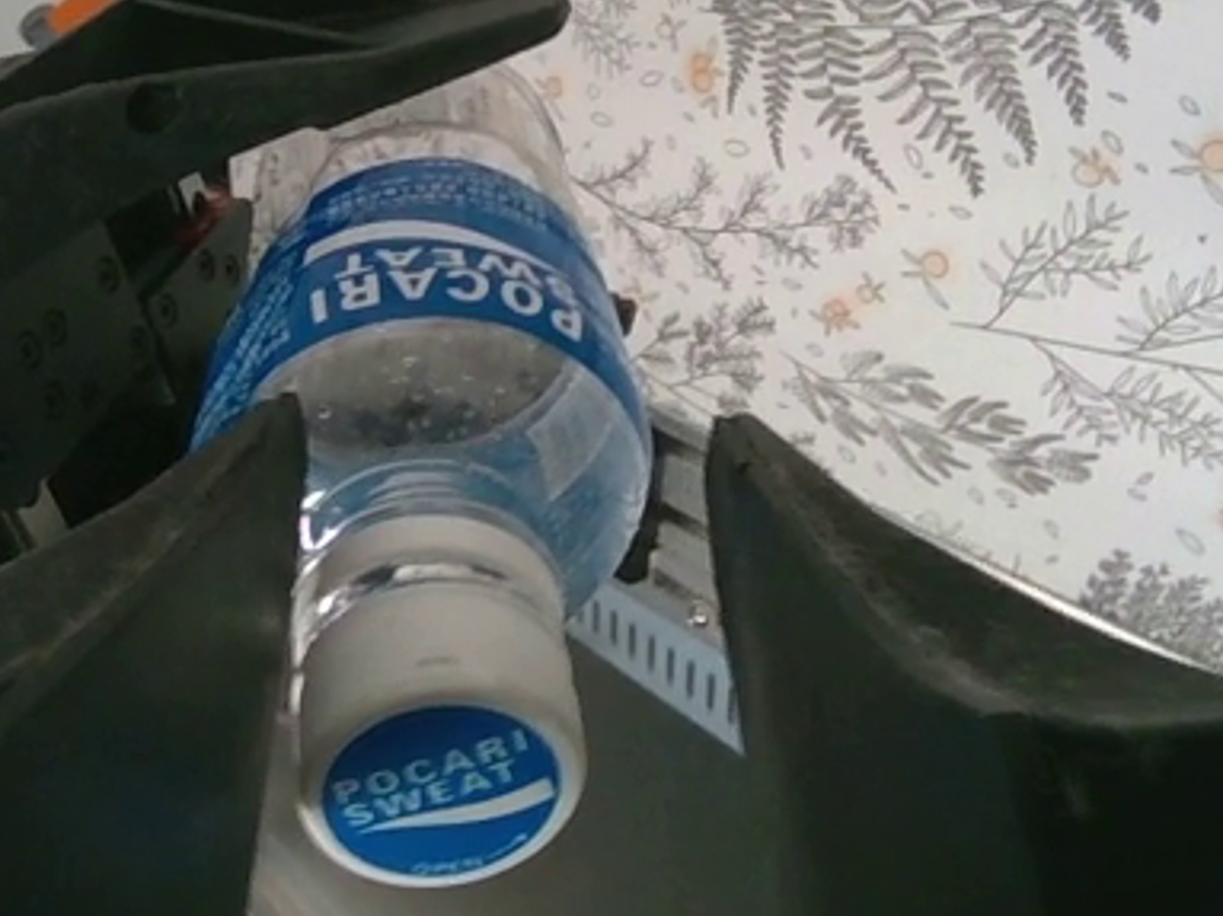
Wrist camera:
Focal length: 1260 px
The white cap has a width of 2.8 cm.
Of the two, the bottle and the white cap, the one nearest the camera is the white cap.
